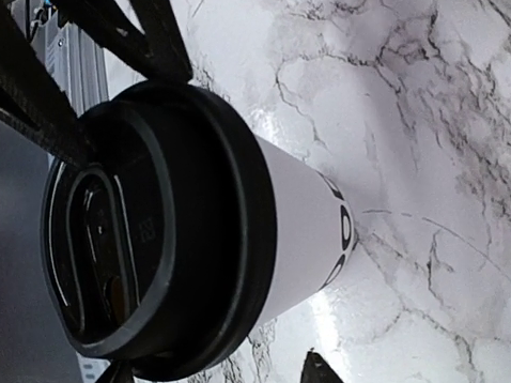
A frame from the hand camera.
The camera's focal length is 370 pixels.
[request] To give the black lid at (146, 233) more sideways clearance from the marble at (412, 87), which way should the black lid be slid in the image, right or left?
A) left
B) right
[reply] A) left
[request] Numbering the items starting from the image's left edge, which gets number 1, the marble or the black lid?
A) the marble
B) the black lid
[reply] B) the black lid
[request] Suppose the black lid and the marble were aligned directly in front of the lens, one behind the other. Which would be hidden, the black lid or the marble?
A) the black lid
B) the marble
[reply] B) the marble
[request] Considering only the marble and the black lid, is the marble in the background or the foreground?
A) the background
B) the foreground
[reply] A) the background
[request] Suppose a haze effect is added that grows stronger toward the top of the picture; which of the black lid or the marble looks hazier?
A) the black lid
B) the marble
[reply] B) the marble
